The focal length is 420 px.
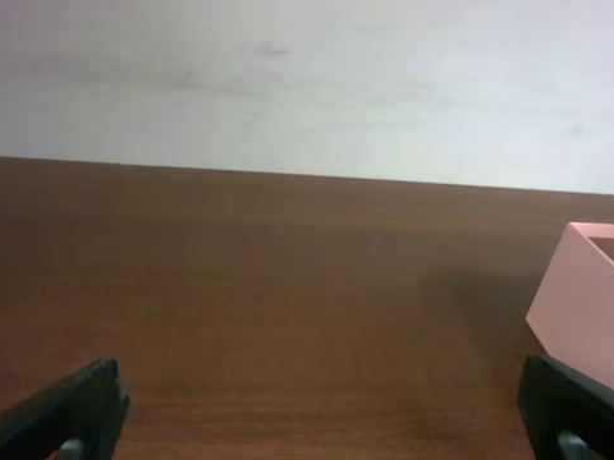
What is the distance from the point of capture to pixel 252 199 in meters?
0.54

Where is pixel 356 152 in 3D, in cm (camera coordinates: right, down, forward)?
(7.2, -11.2, 60.1)

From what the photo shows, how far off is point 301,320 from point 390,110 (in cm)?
34.8

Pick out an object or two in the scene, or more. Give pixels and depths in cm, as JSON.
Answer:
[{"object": "pale wall", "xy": [325, 77], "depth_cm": 55.1}]

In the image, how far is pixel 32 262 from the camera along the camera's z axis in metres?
0.40

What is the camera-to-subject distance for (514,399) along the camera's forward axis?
0.963 feet

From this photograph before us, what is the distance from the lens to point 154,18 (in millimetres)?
517

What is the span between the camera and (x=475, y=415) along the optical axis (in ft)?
0.92

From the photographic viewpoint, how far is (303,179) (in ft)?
1.97

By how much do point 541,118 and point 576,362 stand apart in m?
0.40

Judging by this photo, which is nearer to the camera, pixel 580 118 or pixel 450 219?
pixel 450 219

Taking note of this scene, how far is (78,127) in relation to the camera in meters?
0.58

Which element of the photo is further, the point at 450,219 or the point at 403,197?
the point at 403,197

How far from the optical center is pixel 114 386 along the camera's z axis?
3.68 inches

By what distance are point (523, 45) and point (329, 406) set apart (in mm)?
519

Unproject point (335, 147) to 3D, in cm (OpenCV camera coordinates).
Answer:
(4.2, -11.8, 59.6)

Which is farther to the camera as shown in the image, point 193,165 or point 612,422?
point 193,165

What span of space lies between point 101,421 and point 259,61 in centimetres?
52.3
